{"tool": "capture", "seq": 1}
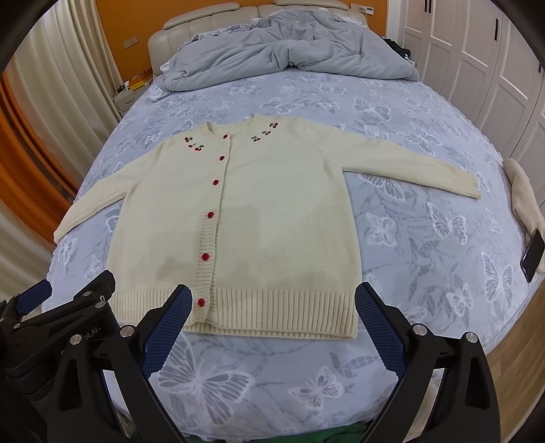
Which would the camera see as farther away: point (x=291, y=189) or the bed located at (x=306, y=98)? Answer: The bed located at (x=306, y=98).
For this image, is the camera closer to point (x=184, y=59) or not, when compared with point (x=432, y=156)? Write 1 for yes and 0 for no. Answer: 0
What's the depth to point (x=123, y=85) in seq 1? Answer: About 126.7 centimeters from the camera.
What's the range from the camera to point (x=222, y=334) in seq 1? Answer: Estimated at 27.0 centimeters.
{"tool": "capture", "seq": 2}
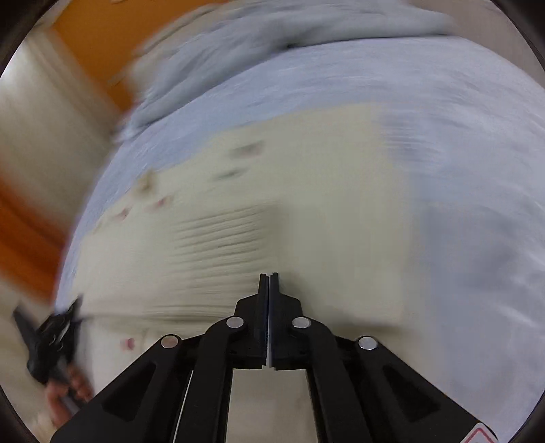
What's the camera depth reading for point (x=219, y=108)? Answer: 37.6 centimeters, roughly.
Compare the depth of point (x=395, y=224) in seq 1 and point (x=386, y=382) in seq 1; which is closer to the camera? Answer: Point (x=386, y=382) in seq 1 is nearer the lens.
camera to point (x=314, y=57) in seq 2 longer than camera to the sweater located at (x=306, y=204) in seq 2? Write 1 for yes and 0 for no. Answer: 1
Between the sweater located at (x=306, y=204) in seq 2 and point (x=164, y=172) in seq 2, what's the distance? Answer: 25.6 centimeters
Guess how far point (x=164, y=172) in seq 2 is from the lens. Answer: Maybe 30.0 centimeters.
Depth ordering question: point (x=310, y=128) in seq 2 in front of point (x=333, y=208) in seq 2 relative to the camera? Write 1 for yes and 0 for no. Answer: 0
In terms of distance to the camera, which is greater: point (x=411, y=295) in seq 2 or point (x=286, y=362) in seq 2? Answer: Point (x=411, y=295) in seq 2, by depth.
